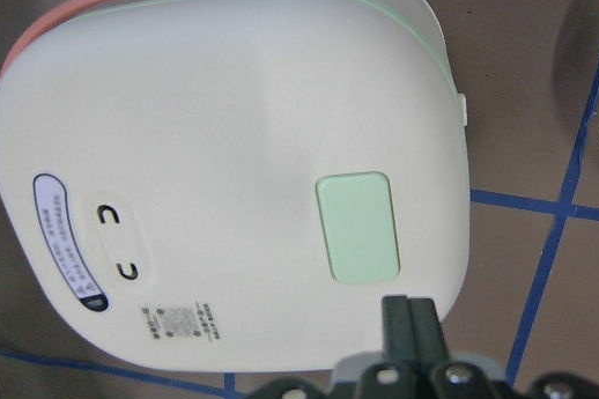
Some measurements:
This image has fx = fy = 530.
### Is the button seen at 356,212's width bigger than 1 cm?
yes

